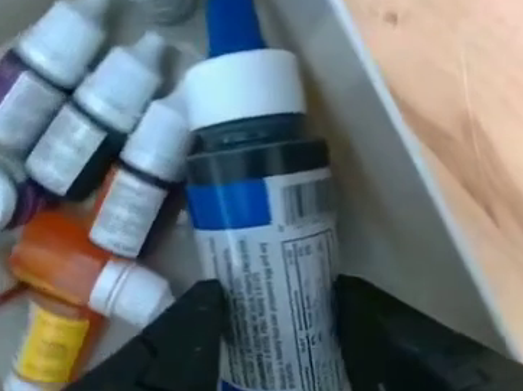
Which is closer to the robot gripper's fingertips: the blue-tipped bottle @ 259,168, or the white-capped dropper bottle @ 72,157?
blue-tipped bottle

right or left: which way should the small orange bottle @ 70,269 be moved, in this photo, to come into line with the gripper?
right

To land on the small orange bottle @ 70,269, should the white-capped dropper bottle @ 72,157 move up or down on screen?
down

